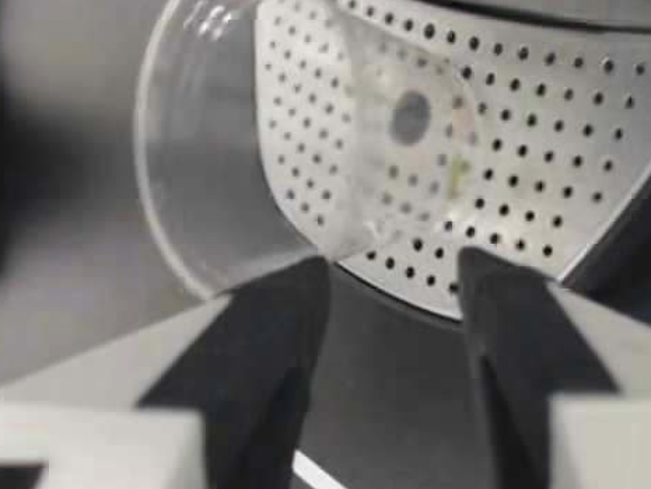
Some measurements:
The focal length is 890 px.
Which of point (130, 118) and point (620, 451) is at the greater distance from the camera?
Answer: Point (130, 118)
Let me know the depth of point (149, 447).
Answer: 6.4 cm
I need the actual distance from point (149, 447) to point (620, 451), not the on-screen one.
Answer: 3.3 cm
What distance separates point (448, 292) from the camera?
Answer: 27.8 cm
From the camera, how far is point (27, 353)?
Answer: 53.9 cm
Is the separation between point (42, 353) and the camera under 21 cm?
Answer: No
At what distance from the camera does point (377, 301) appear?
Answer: 33.3 cm
